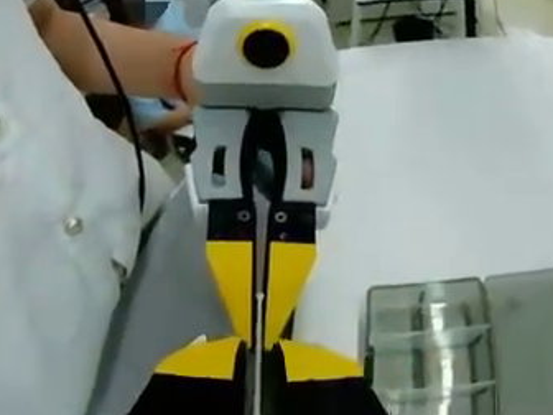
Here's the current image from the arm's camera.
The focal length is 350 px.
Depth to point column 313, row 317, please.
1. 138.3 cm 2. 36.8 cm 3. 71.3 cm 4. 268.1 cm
2
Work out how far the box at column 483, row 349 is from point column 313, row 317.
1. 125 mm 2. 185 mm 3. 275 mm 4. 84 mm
2
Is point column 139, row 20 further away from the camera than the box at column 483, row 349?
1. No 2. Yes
2
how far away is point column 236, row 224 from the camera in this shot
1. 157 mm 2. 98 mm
1
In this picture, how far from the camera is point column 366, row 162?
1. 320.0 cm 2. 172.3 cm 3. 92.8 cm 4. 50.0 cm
4
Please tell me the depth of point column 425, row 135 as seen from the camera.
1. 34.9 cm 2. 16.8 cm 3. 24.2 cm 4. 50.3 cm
4
